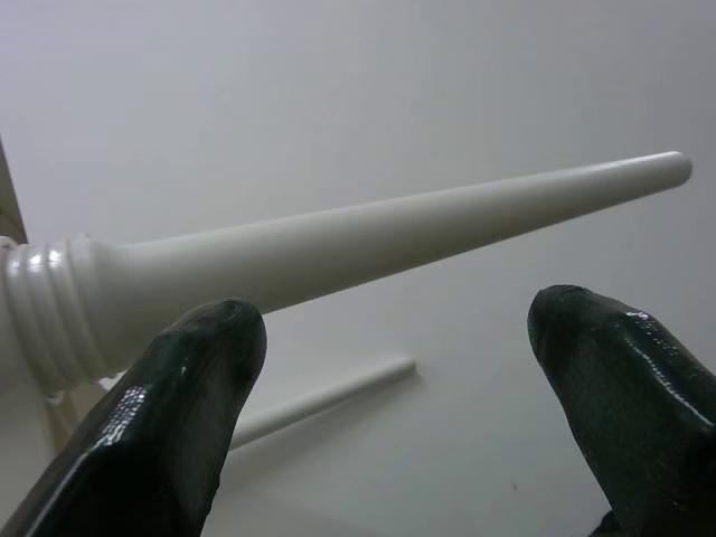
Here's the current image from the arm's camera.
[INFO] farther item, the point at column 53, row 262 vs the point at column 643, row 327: point at column 53, row 262
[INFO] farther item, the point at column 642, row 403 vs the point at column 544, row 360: point at column 544, row 360
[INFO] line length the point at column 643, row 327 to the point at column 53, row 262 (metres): 0.11
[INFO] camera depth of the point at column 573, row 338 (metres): 0.08
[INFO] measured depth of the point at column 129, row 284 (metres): 0.10
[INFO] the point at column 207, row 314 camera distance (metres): 0.08
